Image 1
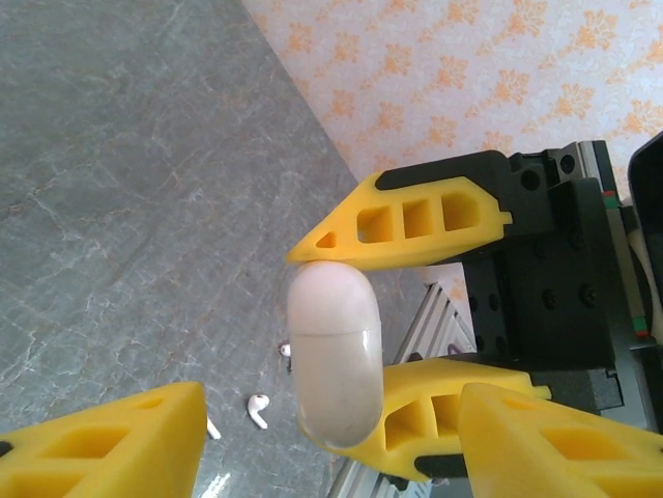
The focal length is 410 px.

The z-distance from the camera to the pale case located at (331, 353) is 8.9 centimeters.
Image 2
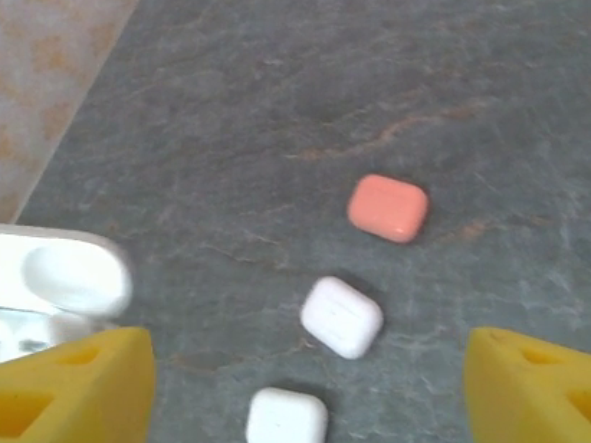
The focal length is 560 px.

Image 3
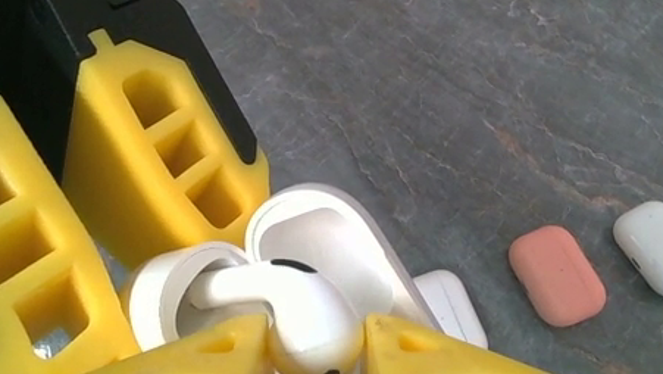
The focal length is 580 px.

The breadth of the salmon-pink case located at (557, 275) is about 4.4 centimeters.
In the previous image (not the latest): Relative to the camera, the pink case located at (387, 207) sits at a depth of 42.1 centimeters.
